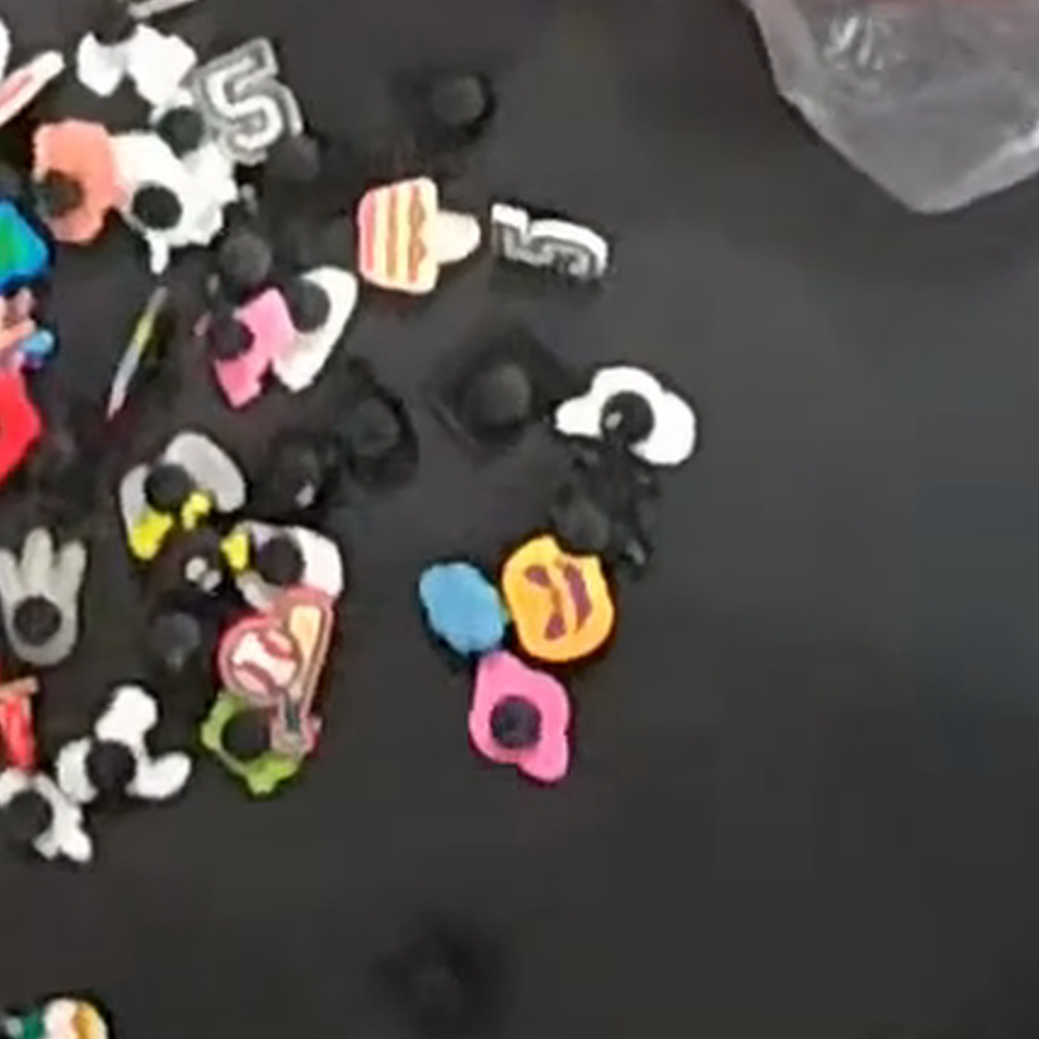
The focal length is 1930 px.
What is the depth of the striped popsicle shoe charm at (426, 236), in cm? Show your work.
Edges: (355, 236), (482, 236)
True size: about 2.8 cm
Apparent size = 482 - 355 = 127 px
Distance from the camera = focal length * true size / apparent size = 1930 * 2.8 / 127 = 42.6 cm
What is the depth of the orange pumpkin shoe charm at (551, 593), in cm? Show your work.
Edges: (551, 535), (551, 668)
True size: about 2.9 cm
Apparent size = 668 - 535 = 133 px
Distance from the camera = focal length * true size / apparent size = 1930 * 2.9 / 133 = 42.1 cm
